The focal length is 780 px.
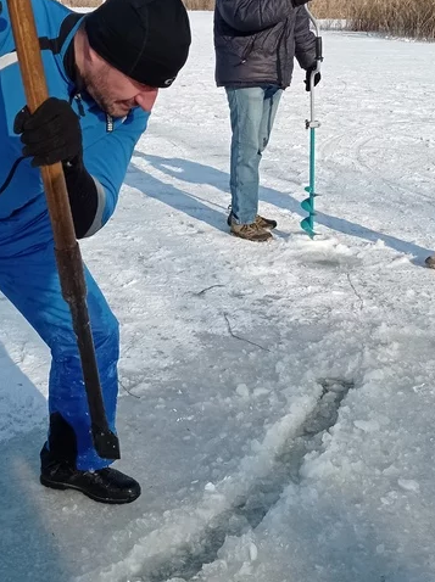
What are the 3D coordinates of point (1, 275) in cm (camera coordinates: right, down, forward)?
(-70, -5, 251)

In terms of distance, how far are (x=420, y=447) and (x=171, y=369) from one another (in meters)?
1.14

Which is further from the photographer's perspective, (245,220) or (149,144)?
(149,144)

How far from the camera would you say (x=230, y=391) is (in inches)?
132

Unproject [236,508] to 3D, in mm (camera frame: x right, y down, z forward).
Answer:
(63, 728, 2656)

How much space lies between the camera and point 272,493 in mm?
2730

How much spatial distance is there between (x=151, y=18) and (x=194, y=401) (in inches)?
69.0

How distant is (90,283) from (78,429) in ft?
1.66

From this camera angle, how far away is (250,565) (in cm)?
238

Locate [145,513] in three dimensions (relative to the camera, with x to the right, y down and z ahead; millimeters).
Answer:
(-240, 734, 2607)

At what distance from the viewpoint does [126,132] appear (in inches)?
93.7

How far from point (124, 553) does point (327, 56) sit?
12.7 meters

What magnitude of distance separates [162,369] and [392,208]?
2895 millimetres

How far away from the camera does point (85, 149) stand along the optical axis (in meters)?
2.32

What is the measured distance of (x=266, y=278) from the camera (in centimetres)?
457

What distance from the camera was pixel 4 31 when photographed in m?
2.05

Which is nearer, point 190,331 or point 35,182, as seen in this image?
point 35,182

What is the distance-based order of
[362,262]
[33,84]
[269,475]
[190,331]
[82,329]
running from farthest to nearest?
1. [362,262]
2. [190,331]
3. [269,475]
4. [82,329]
5. [33,84]

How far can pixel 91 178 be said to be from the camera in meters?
2.24

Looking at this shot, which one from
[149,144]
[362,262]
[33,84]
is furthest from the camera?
[149,144]

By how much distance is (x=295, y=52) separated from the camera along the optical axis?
5.23 metres

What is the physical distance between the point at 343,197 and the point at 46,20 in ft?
13.5

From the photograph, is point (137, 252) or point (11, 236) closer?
point (11, 236)
